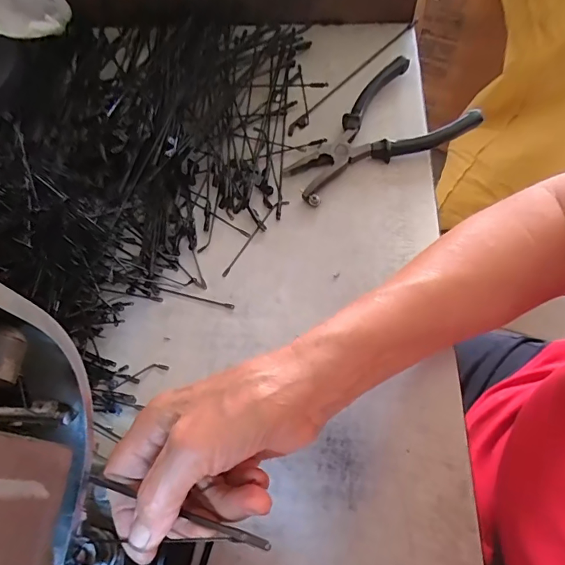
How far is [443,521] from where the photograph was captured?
265 mm

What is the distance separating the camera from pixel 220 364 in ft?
1.030

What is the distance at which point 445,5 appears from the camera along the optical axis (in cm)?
91.6

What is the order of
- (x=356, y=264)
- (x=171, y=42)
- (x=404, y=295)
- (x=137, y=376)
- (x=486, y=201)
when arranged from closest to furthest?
(x=404, y=295) < (x=137, y=376) < (x=356, y=264) < (x=171, y=42) < (x=486, y=201)

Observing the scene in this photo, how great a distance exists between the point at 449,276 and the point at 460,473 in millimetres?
129

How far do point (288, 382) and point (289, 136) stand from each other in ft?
0.897

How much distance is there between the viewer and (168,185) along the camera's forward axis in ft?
1.192

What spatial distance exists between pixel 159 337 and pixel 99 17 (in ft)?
1.219

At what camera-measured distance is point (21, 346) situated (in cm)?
15.3

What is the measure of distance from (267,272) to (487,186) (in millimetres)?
902

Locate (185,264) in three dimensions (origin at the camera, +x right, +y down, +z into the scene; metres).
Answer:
(-0.079, -0.014, 0.353)

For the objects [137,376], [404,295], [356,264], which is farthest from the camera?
[356,264]

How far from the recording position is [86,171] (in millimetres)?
388

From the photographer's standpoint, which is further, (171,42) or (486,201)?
(486,201)

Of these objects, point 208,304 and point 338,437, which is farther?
point 208,304

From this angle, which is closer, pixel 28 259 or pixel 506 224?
pixel 506 224

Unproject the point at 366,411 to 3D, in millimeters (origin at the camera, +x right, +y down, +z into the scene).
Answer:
(57, 88, 297)

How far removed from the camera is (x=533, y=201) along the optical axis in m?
0.271

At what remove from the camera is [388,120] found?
1.343 feet

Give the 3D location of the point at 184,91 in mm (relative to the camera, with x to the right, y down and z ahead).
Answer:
(-90, -176, 399)

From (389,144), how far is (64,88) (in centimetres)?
33.3

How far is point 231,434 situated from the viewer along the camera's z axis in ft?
0.641

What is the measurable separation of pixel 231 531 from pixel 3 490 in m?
0.123
